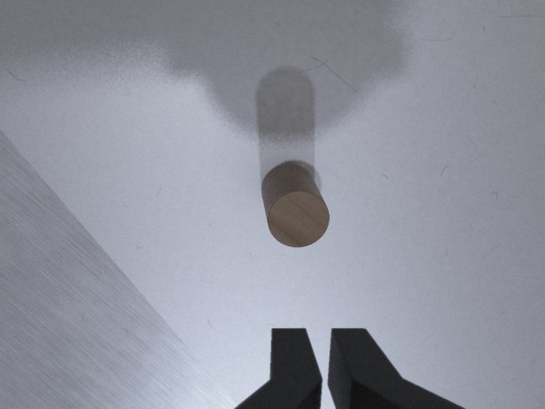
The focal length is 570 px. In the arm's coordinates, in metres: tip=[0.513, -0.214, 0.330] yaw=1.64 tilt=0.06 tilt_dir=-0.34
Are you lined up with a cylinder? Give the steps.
Cylinder: at (294, 206)
Spot straight below the gripper: (253, 117)
Error right in the picture ≈ 0.021 m
Error up in the picture ≈ -0.040 m
Picture right, in the arm's axes = (cos(yaw), sin(yaw)) = (cos(1.64), sin(1.64)) = (-0.069, 0.998)
Picture up, in the arm's axes = (-sin(yaw), cos(yaw)) = (-0.998, -0.069)
Move = error right × picture right + error up × picture up = 0.021 × (-0.069, 0.998) + (-0.040) × (-0.998, -0.069) = (0.038, 0.024) m
Goal = tip + move = (0.513, -0.214) + (0.038, 0.024) = (0.551, -0.190) m
Length of the move = √(0.038² + 0.024²) = 0.045 m
Lined up (within 0.02 m)? 0.045 ≥ 0.02, so no
